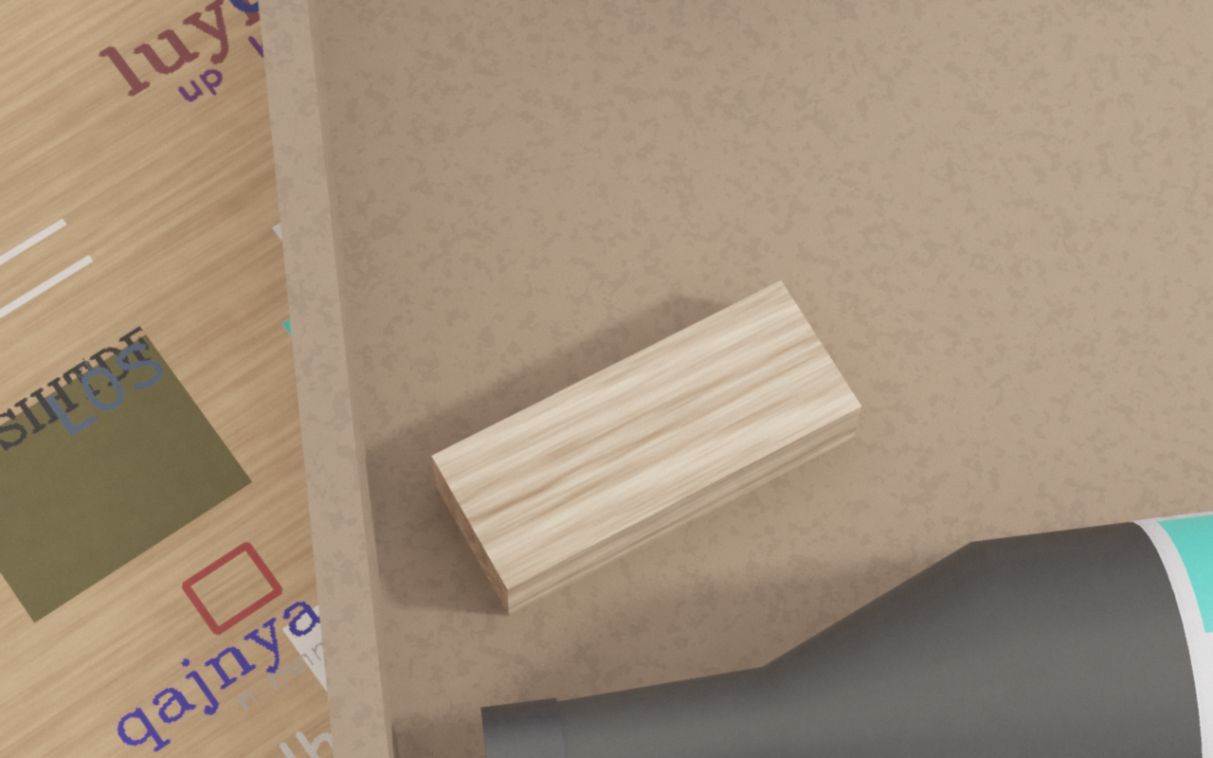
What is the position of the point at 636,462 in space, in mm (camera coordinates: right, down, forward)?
(7, 20, 662)

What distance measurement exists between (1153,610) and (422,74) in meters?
0.252

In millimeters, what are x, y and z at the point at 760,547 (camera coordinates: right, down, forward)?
(38, 41, 674)

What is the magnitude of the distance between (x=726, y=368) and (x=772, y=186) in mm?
65

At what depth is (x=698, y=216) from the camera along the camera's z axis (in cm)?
71.0

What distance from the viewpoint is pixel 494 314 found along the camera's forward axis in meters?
0.699

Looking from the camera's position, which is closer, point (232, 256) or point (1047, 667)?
point (1047, 667)

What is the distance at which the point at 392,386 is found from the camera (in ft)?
2.265

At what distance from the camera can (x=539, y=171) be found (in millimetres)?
715

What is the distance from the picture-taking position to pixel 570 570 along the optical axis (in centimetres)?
66.1

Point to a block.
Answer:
(645,446)

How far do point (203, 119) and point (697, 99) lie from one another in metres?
0.130

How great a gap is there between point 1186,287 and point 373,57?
221 millimetres

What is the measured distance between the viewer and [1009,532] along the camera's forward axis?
67.6 cm

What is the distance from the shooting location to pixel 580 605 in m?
0.668

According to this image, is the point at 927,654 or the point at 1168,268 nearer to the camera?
the point at 927,654

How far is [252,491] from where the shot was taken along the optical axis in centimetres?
68.2

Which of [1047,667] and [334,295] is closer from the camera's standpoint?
[1047,667]
